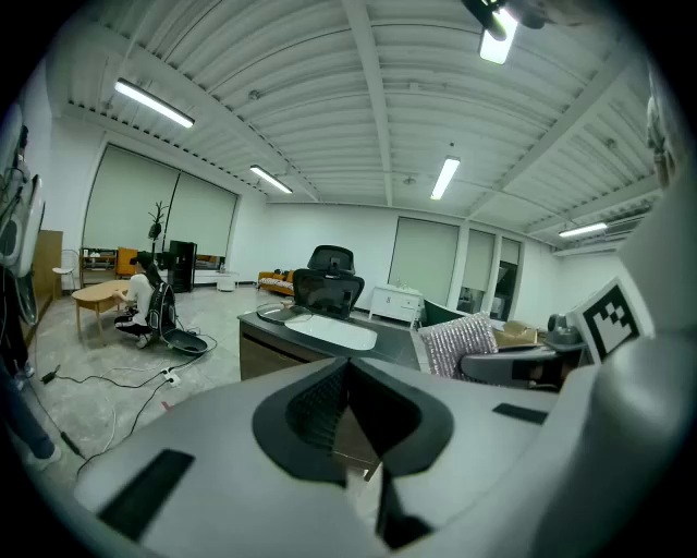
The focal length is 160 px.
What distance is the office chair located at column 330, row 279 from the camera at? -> 1.1 m
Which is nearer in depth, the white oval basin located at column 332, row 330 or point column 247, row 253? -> the white oval basin located at column 332, row 330
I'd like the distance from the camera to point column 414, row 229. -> 3.8 m
